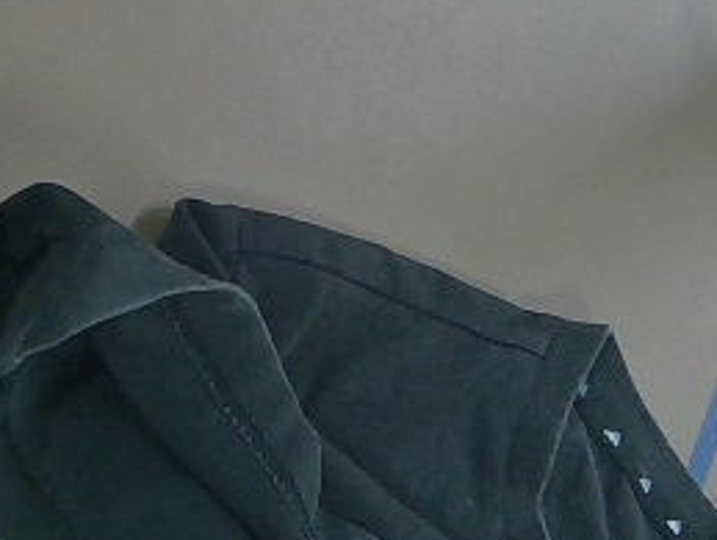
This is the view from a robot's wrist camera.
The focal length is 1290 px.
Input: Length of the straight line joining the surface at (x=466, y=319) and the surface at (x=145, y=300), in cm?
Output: 13.9 centimetres
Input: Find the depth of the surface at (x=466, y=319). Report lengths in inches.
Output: 16.8 inches
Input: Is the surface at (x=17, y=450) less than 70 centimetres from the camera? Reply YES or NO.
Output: YES
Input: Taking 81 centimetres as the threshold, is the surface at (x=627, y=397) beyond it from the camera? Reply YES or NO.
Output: NO
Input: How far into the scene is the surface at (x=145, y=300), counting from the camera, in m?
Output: 0.318 metres
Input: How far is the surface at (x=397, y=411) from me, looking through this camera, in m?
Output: 0.408 metres
